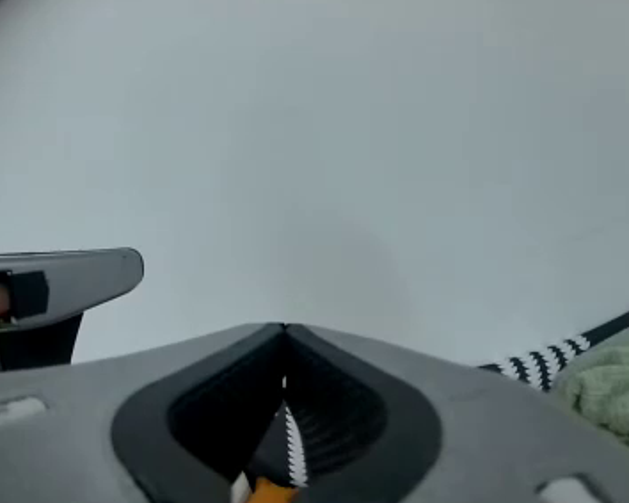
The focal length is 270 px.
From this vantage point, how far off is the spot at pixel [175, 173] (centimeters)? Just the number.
61.6
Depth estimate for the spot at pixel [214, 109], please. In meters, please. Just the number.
0.598
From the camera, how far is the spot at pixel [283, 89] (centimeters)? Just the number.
59.0
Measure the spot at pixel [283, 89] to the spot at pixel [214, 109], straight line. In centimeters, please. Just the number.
19.1
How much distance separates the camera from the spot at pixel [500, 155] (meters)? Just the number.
0.591
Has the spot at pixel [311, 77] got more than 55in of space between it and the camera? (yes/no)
No
